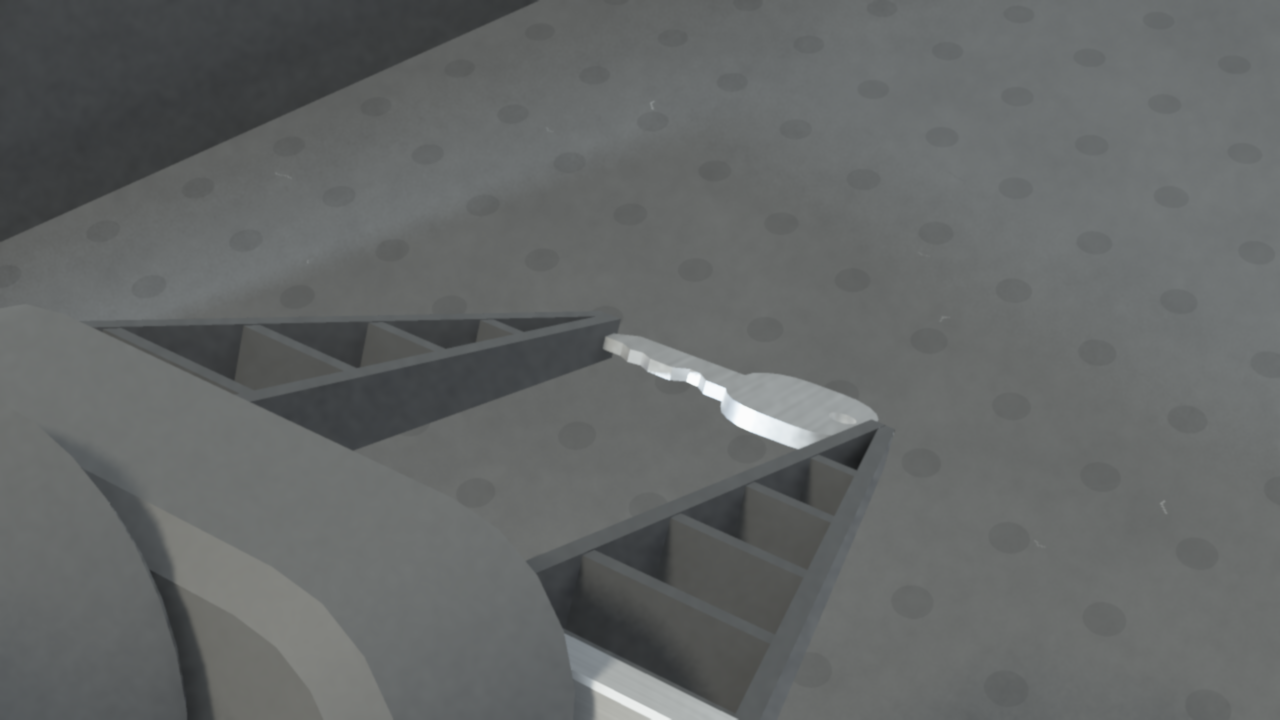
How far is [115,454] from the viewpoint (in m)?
0.15

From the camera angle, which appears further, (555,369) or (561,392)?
(561,392)

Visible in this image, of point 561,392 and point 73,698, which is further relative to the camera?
point 561,392

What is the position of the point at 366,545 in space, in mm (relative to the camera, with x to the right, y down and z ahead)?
(-22, 15, 146)

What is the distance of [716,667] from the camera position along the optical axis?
0.18 metres

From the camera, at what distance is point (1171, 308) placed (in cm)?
64.2

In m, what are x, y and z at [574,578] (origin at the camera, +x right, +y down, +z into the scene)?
(-0.007, 0.022, 0.186)

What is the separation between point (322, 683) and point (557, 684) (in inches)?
0.97

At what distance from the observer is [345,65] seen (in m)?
0.84

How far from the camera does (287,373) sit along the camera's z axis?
0.23 m

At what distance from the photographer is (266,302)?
66.9 cm

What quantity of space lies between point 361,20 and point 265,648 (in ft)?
2.36

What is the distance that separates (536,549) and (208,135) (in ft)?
1.05

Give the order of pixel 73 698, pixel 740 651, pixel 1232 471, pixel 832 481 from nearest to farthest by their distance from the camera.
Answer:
pixel 73 698 → pixel 740 651 → pixel 832 481 → pixel 1232 471

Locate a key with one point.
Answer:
[752,395]

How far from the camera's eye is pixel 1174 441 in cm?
59.9

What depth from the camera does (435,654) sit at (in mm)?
141

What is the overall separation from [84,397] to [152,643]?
0.03m
